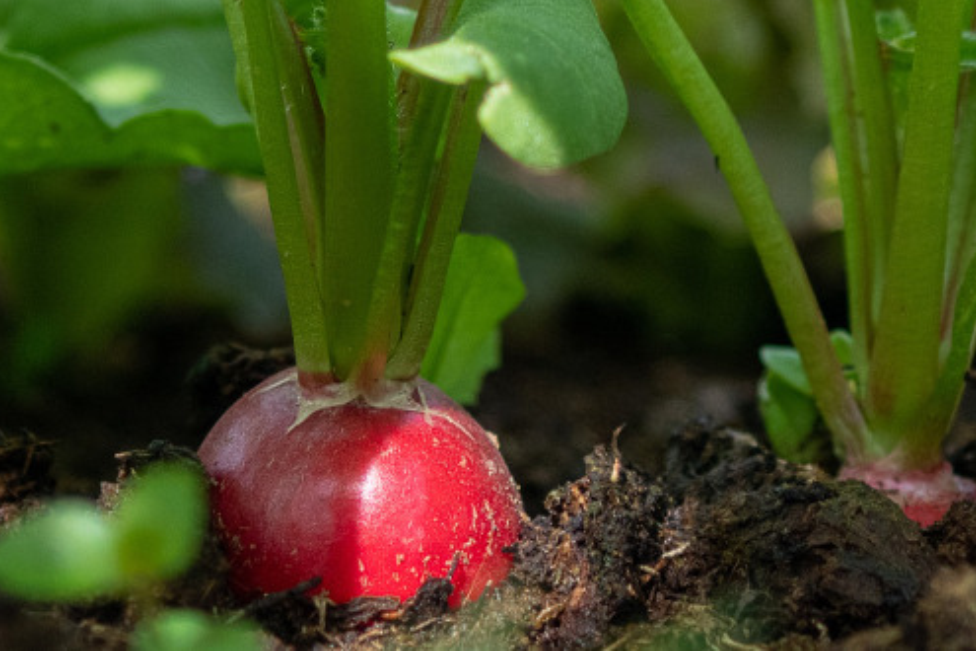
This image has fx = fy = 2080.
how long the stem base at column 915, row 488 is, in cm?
1.3 cm
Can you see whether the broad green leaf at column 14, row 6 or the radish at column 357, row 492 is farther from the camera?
the broad green leaf
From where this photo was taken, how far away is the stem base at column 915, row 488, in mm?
195 mm
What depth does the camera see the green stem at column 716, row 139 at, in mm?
194 mm
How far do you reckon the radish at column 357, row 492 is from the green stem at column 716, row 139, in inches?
1.9 in
